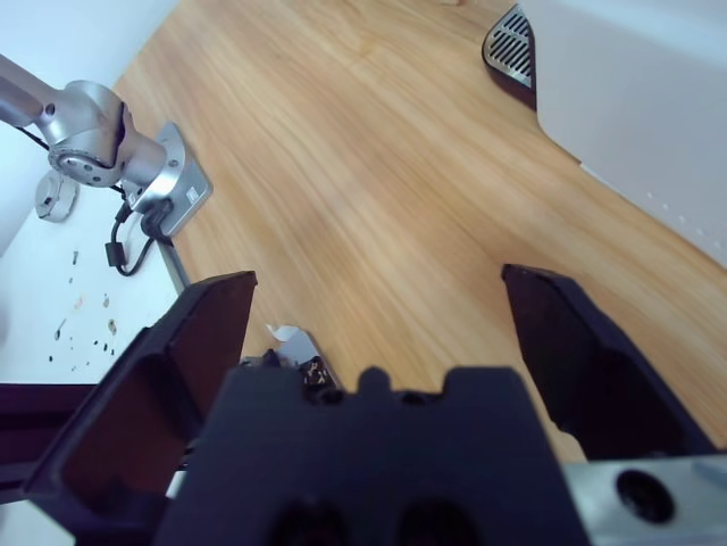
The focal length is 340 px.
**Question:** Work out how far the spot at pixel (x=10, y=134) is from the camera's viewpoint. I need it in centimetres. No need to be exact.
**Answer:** About 67 cm

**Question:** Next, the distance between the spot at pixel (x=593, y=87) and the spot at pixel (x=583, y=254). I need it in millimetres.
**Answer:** About 111 mm

